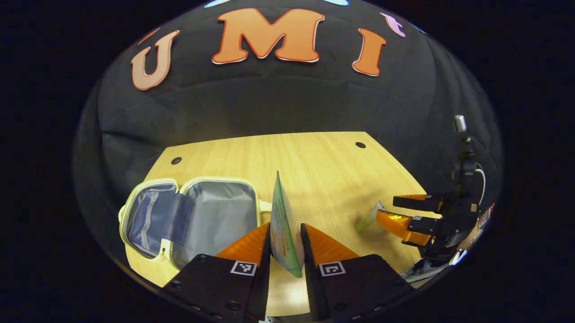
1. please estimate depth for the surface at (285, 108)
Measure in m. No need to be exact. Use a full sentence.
Along the camera's viewing axis, the surface at (285, 108) is 0.56 metres out.
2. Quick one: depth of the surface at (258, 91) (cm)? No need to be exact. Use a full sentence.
From the lens, the surface at (258, 91) is about 48 centimetres away.
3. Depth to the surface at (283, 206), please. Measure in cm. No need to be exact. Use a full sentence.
The camera is separated from the surface at (283, 206) by 10 centimetres.
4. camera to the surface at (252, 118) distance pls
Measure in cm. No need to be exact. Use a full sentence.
Measured from the camera, the surface at (252, 118) is 58 centimetres away.
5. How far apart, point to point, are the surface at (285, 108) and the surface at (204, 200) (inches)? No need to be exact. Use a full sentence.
The direct distance between the surface at (285, 108) and the surface at (204, 200) works out to 20 inches.
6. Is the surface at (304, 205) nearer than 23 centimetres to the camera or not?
No
